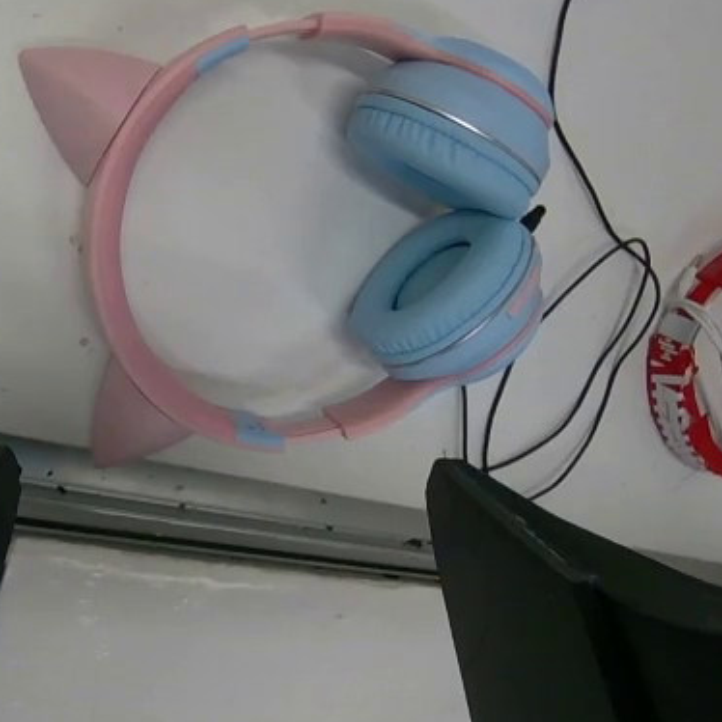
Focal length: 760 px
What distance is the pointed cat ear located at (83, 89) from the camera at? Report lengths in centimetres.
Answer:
28.7 cm
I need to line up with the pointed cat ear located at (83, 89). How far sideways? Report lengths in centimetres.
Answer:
Left by 5.8 cm
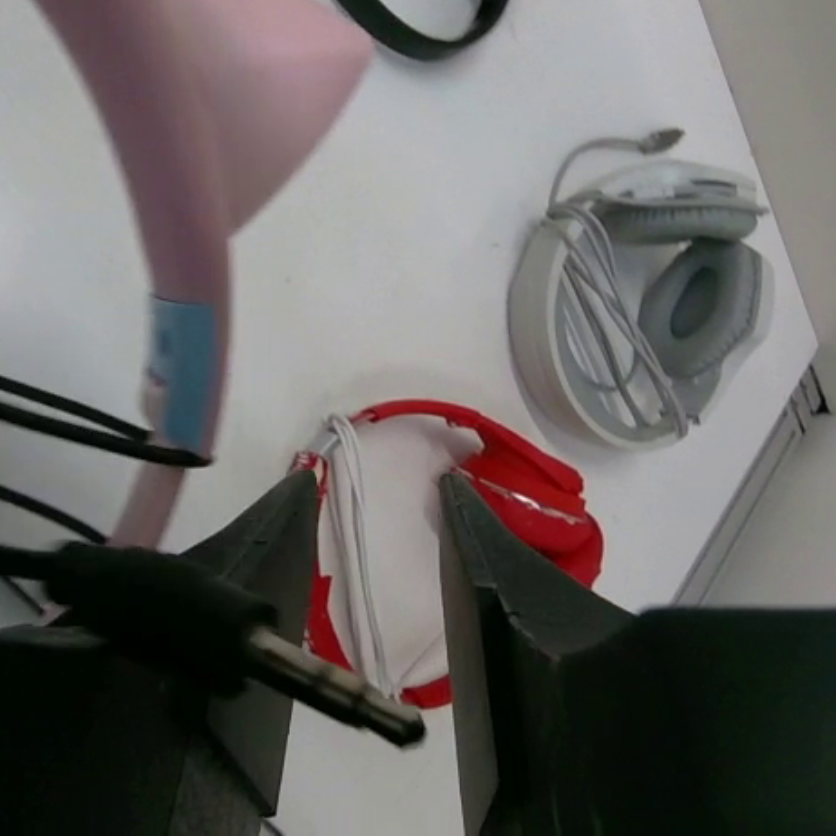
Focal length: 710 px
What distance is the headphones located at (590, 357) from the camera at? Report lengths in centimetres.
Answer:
53.4 cm
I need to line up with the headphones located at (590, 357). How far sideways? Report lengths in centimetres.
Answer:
Right by 14.5 cm
